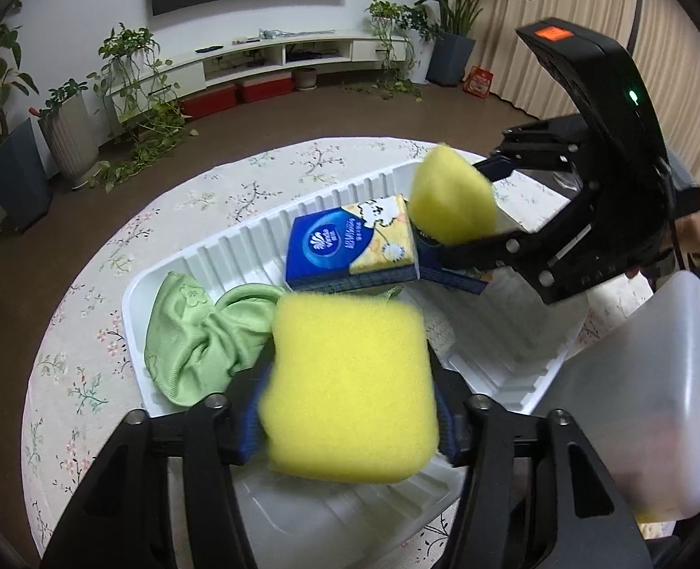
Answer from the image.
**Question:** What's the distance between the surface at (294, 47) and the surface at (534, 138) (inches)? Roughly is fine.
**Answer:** It's about 76in.

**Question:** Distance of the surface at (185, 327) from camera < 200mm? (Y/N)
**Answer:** Y

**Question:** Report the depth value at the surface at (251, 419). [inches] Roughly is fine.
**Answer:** 3in or so.

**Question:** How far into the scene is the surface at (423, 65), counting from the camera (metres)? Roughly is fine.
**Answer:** Looks like 1.75m.

